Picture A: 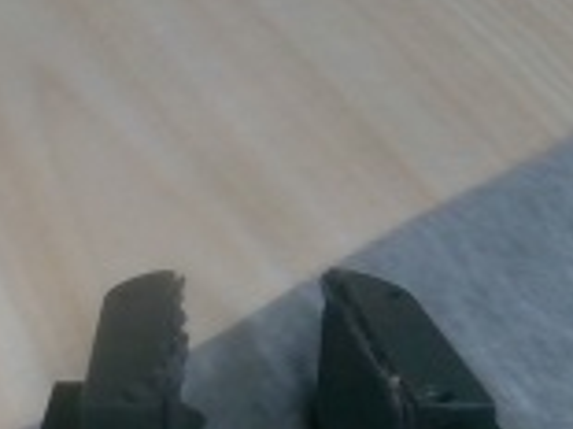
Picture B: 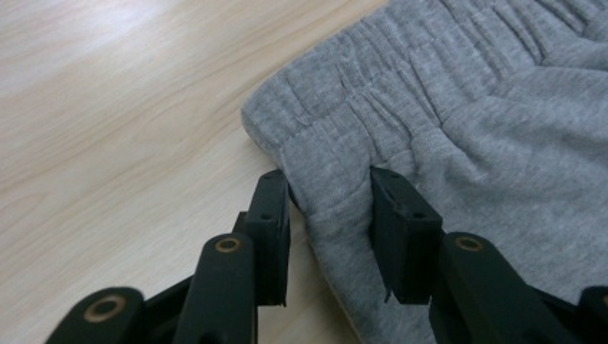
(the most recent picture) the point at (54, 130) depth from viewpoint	13.2cm.
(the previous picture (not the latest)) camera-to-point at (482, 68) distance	15.2cm.
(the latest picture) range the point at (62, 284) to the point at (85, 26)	11.6cm.
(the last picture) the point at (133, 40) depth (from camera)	14.4cm.
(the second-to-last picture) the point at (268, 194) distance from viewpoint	13.5cm.
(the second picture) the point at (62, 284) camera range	11.5cm.
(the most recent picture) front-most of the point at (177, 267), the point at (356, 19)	The point at (177, 267).
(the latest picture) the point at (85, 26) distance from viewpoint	14.6cm.
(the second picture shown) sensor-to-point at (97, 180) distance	12.6cm.
